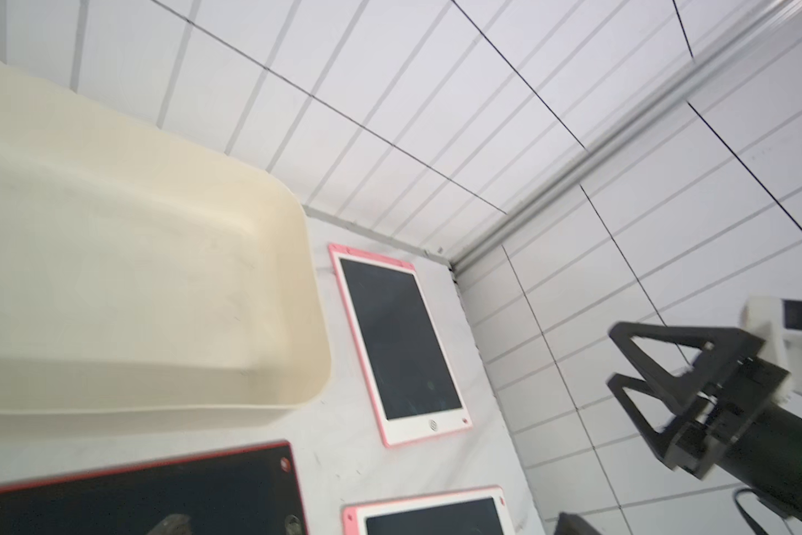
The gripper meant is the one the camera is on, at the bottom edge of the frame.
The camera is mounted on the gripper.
the pink-framed writing tablet at pixel (414, 392) forward offset from the gripper tips along the gripper's axis - 35.7 cm.
